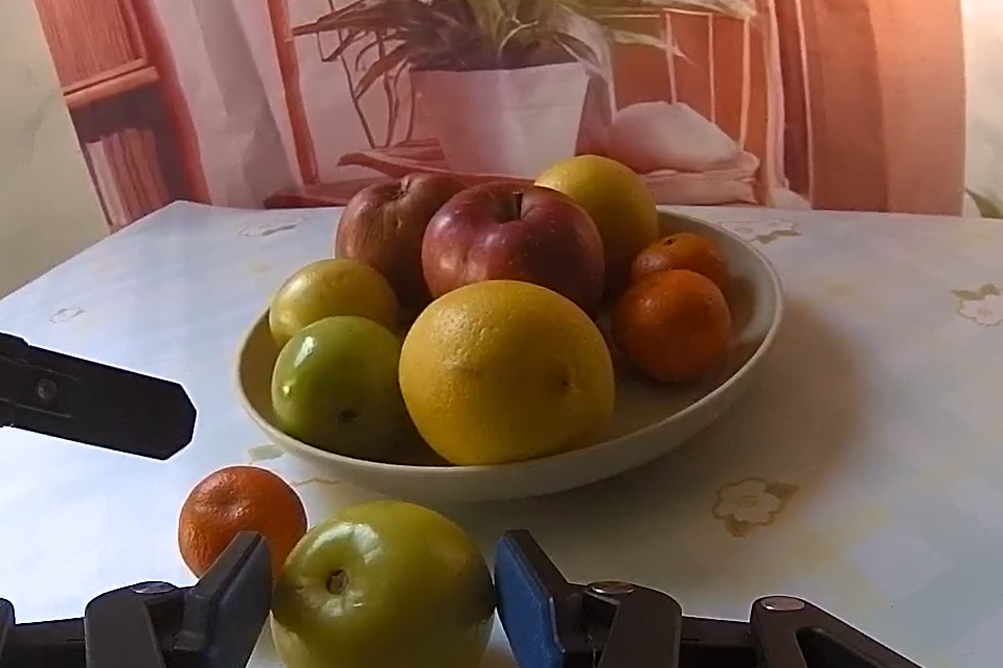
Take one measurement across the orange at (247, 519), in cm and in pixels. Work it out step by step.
Actual size ≈ 3.5 cm
Endpoints: (178, 521), (306, 519)
Size in the image = √((306 − 178)² + (521 − 519)²) = 128 px
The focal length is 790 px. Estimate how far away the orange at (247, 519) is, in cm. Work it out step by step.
Depth = focal length × actual size / size in the image = 790 × 3.5 / 128 = 21.6 cm
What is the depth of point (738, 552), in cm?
18.0
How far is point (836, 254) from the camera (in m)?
0.305
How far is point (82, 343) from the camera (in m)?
0.409
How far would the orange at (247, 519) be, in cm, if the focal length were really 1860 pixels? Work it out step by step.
Depth = focal length × actual size / size in the image = 1860 × 3.5 / 128 = 50.9 cm
